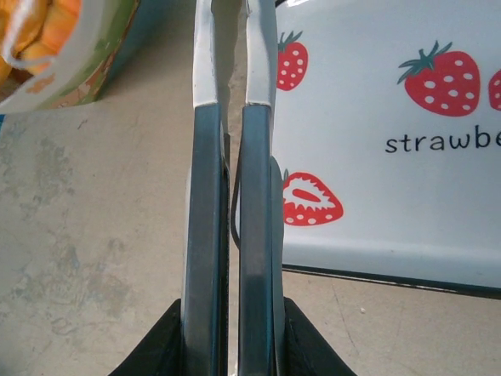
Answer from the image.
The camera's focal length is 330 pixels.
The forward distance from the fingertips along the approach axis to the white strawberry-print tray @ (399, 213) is 0.139 m.
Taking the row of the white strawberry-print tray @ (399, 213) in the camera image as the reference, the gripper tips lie below it.
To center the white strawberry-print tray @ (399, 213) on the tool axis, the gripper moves 0.119 m to the right and 0.044 m down.
